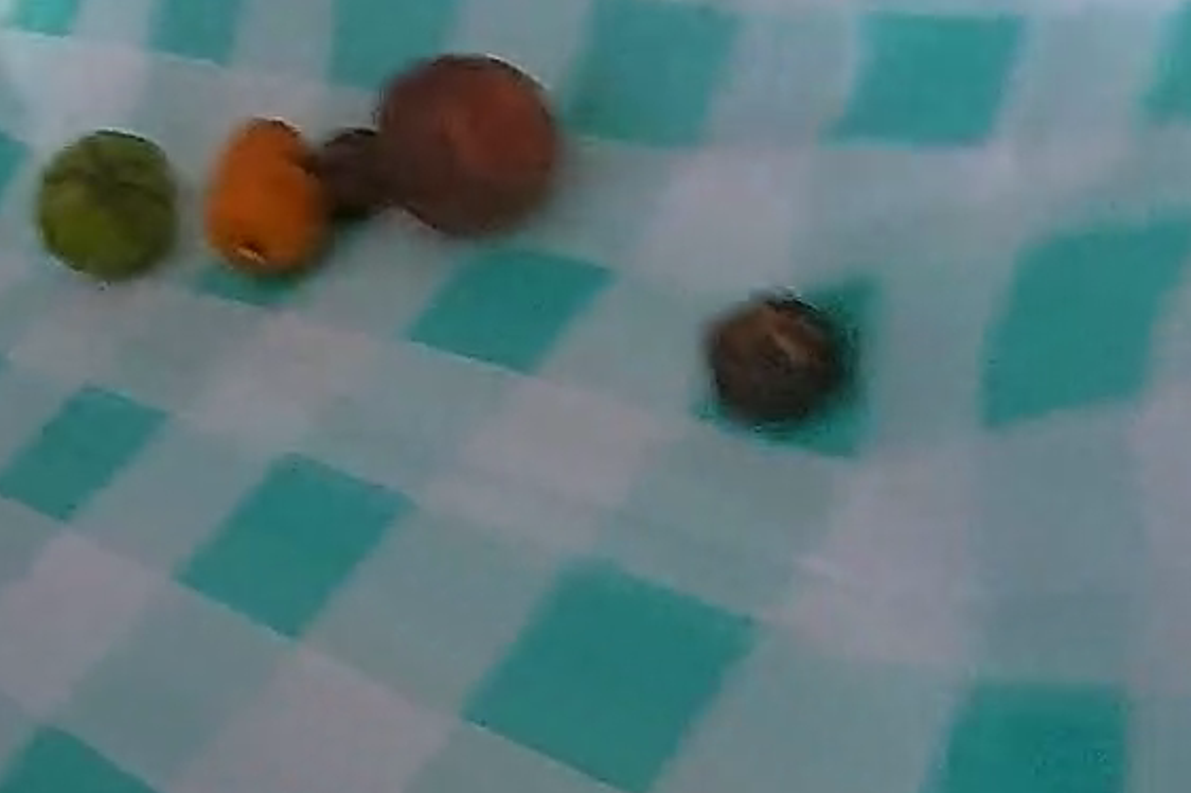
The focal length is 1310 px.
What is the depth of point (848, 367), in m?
0.355
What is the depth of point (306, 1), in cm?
50.8
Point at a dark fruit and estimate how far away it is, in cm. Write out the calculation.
Pixel: (460, 128)
Opposite edges: (380, 145), (558, 145)
Size in pixels = 558 − 380 = 178 px
True size ≈ 6.2 cm
Depth = focal length × true size / size in pixels = 1310 × 6.2 / 178 = 45.6 cm
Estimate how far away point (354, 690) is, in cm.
34.0
